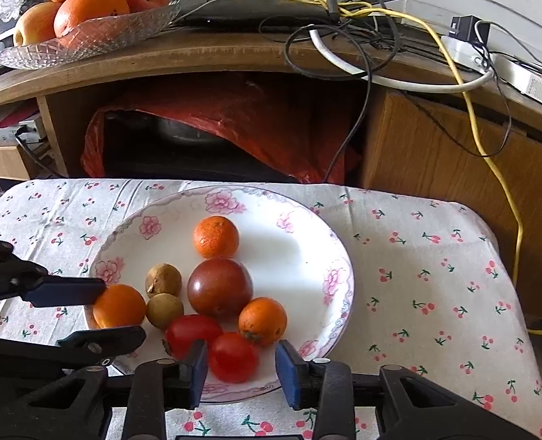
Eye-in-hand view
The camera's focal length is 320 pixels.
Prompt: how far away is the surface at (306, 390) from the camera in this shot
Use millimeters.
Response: ~90 millimeters

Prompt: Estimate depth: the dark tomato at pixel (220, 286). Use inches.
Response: ~7.5 inches

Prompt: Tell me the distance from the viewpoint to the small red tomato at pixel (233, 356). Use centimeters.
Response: ~16.0 centimeters

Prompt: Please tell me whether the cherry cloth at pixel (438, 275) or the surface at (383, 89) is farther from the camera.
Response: the surface at (383, 89)

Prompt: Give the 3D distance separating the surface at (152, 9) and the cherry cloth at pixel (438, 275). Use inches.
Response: ~14.3 inches

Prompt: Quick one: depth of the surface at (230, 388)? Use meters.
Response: ~0.154 meters

